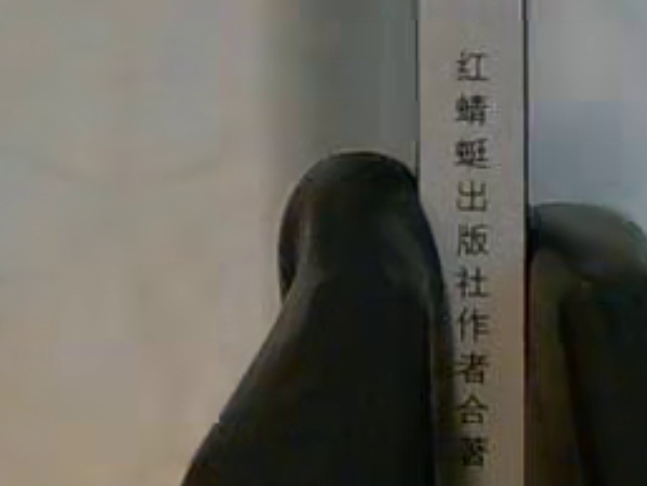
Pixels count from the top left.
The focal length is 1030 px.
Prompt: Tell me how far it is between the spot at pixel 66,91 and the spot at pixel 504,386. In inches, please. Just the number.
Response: 15.0

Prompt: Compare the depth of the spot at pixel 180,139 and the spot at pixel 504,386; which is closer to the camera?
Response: spot at pixel 504,386

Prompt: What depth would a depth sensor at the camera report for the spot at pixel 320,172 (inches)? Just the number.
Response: 3.8

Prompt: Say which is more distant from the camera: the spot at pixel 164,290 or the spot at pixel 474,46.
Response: spot at pixel 164,290

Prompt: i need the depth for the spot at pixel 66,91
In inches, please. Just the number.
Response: 17.3

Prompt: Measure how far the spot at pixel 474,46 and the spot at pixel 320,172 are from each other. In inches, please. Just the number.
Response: 0.8

